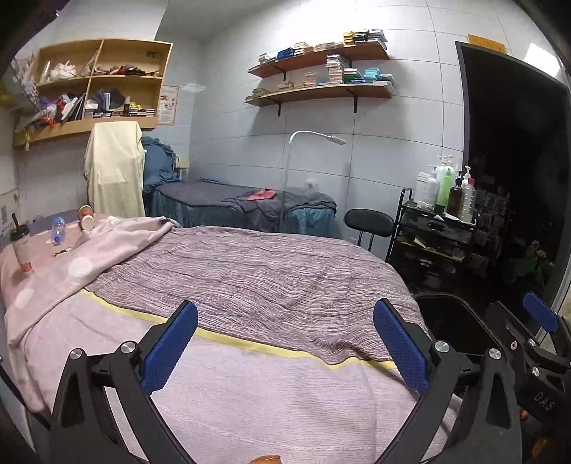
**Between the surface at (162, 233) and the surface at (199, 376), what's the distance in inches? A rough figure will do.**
23 inches.

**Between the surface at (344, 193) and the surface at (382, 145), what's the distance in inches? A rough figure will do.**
17 inches.

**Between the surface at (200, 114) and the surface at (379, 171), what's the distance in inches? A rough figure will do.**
95 inches.

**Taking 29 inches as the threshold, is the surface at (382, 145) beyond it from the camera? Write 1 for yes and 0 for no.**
1

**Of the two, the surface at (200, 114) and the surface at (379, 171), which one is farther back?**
The surface at (200, 114).

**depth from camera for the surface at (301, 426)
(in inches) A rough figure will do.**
5 inches.

